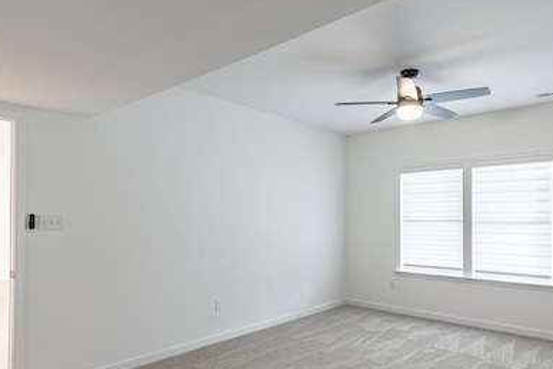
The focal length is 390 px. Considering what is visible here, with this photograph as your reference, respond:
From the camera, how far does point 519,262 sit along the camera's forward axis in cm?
444

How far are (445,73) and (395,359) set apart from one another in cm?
276

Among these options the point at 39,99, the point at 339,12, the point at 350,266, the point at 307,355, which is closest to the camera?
the point at 339,12

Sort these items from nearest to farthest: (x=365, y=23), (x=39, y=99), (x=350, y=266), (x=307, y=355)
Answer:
1. (x=365, y=23)
2. (x=39, y=99)
3. (x=307, y=355)
4. (x=350, y=266)

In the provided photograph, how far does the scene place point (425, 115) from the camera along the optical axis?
181 inches

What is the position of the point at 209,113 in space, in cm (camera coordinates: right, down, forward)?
(-71, -77, 462)

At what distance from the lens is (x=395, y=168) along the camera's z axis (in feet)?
18.7

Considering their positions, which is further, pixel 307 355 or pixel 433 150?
pixel 433 150

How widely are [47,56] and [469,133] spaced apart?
452 centimetres

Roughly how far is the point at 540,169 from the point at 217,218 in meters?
3.82

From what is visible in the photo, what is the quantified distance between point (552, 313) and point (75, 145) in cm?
519

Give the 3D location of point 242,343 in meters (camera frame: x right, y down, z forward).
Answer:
(-0.36, 1.78, 4.32)

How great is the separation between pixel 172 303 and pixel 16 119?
2094mm

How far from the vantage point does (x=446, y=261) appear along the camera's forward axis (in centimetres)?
511

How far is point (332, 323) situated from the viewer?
16.3 feet

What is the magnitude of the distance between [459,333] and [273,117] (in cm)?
356

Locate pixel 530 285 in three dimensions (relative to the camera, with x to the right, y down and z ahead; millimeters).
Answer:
(3005, 1184, 4241)

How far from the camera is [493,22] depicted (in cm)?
260

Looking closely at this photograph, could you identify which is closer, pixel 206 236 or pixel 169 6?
pixel 169 6

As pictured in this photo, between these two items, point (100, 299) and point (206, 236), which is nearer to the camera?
point (100, 299)

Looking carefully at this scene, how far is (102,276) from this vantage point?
3.71m

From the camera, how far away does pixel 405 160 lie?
558cm

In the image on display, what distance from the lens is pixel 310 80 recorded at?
153 inches
